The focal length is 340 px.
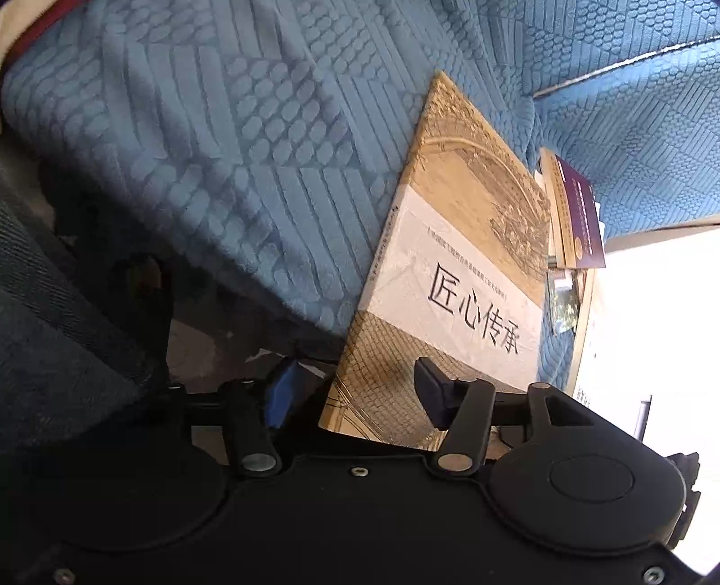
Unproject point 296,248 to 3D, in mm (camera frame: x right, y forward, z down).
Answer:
(-28, 148, -15)

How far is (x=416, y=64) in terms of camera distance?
8.41 inches

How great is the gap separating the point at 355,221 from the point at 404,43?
0.520 feet

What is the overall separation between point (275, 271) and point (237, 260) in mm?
18

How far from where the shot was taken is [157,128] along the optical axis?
0.355 feet

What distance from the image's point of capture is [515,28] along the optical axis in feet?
0.930

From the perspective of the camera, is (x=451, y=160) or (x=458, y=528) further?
(x=451, y=160)

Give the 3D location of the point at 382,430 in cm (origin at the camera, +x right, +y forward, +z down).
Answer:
(1.1, 15.0, 7.1)

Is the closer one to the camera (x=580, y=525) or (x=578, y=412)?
(x=580, y=525)

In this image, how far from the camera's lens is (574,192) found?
0.397 m

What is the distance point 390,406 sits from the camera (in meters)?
0.156

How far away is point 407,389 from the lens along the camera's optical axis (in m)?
0.163

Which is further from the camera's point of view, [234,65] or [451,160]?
[451,160]

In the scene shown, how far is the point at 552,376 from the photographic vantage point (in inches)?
13.14

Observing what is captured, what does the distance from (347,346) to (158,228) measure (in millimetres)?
97

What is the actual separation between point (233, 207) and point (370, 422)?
0.113 meters

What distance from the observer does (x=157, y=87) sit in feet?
0.351

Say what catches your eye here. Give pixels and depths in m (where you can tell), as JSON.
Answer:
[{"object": "white title band", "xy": [459, 270]}, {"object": "blue sofa cushion", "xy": [225, 135], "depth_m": 0.128}, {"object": "purple book", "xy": [581, 216], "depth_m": 0.404}]
